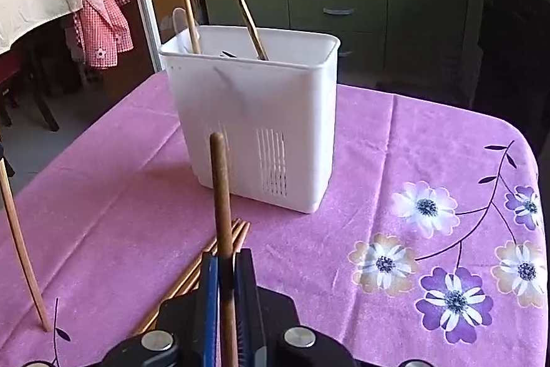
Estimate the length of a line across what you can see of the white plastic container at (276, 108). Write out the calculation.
True span ≈ 15.0 cm
Opposite edges: (239, 195), (251, 41)
Apparent span = √((251 - 239)² + (195 - 41)²) = 154 px
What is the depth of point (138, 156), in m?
0.472
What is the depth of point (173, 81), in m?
0.326
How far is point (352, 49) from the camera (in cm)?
174.6
